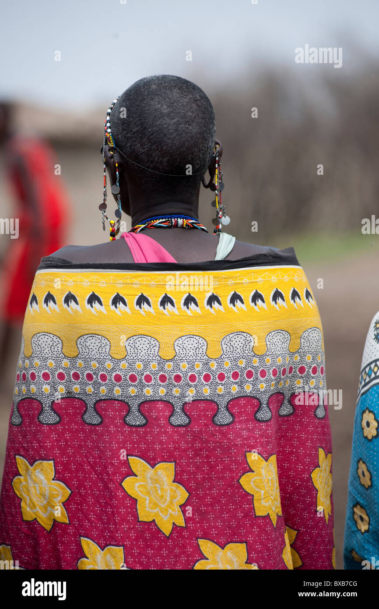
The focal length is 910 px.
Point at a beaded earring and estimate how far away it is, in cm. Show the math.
Location: (115, 186)
Endpoints: (112, 102), (113, 240)
Size in pixels = sqrt((113 - 112)**2 + (240 - 102)**2) = 138 px
Physical size ~ 21.1 cm
Depth = focal length * physical size / size in pixels = 910 * 21.1 / 138 = 139.1 cm
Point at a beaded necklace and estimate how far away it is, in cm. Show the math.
Location: (169, 223)
Endpoints: (131, 228), (200, 222)
Size in pixels = sqrt((200 - 131)**2 + (228 - 222)**2) = 69 px
Physical size ~ 10.4 cm
Depth = focal length * physical size / size in pixels = 910 * 10.4 / 69 = 137.2 cm
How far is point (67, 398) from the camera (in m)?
1.322
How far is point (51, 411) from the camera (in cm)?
132.6
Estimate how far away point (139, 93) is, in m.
1.350
